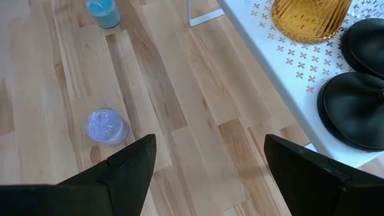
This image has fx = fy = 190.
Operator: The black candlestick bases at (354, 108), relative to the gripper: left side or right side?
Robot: Hmm, right.
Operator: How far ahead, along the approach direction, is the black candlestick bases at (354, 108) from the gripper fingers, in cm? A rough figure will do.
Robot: 5 centimetres in the pointing direction.
